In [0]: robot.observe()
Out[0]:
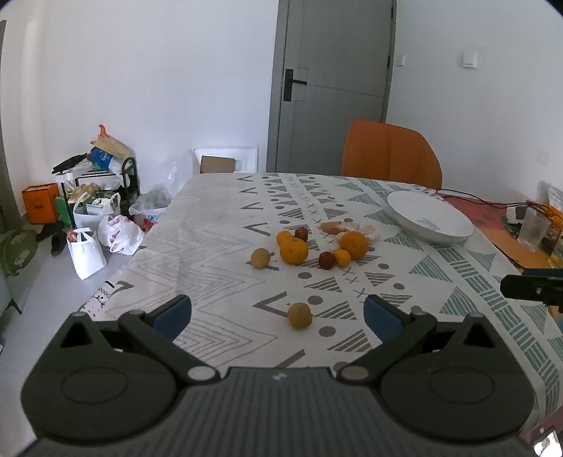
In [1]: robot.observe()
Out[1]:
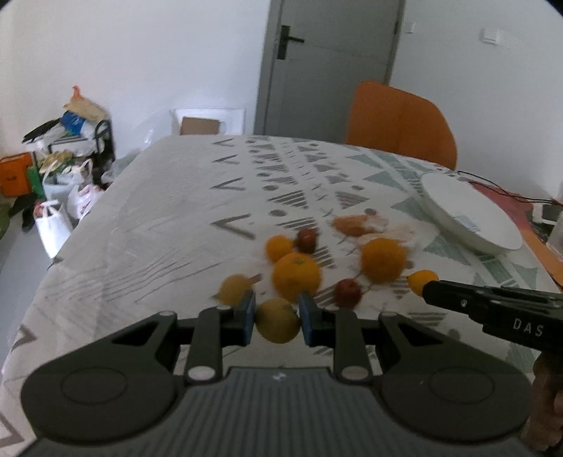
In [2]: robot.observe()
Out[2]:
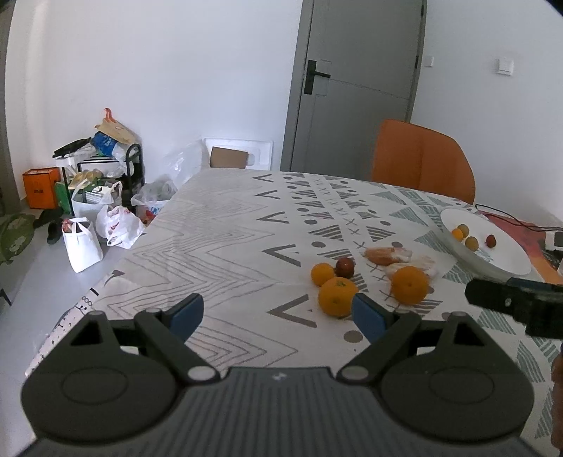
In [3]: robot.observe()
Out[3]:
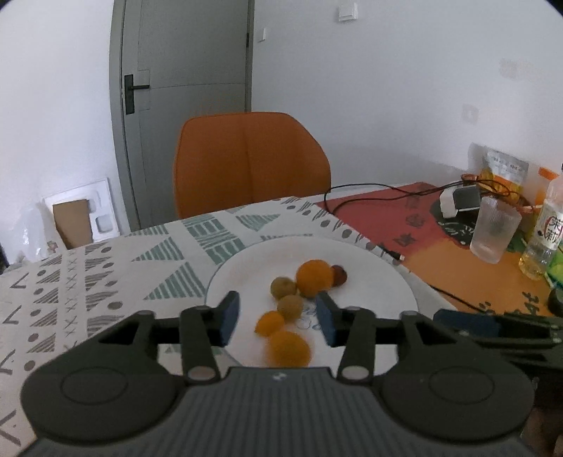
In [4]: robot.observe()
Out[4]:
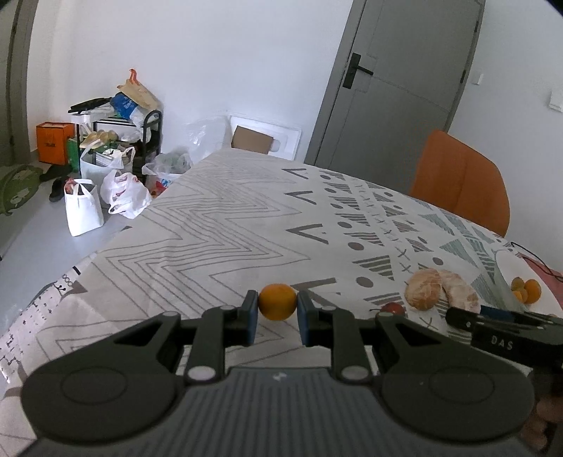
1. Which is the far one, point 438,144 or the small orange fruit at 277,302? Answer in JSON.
{"answer": "point 438,144"}
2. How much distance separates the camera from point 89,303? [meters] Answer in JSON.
{"answer_m": 0.14}
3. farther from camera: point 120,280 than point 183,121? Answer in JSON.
{"answer": false}
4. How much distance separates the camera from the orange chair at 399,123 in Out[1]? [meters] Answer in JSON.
{"answer_m": 0.80}
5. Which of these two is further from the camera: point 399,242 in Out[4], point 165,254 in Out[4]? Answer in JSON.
{"answer": "point 399,242 in Out[4]"}
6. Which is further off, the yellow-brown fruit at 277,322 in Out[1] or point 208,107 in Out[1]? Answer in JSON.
{"answer": "point 208,107 in Out[1]"}
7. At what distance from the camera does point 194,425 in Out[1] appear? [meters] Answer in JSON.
{"answer_m": 0.04}
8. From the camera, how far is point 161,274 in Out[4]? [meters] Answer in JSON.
{"answer_m": 0.19}
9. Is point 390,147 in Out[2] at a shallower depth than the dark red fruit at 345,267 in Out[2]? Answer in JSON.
{"answer": false}
